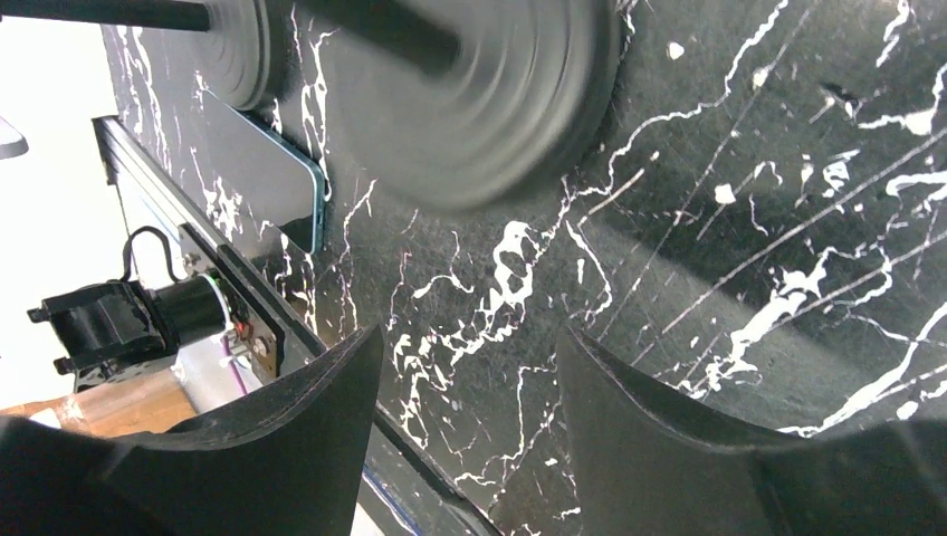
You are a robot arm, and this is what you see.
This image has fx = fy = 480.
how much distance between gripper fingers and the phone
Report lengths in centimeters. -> Distance is 25.5 cm.
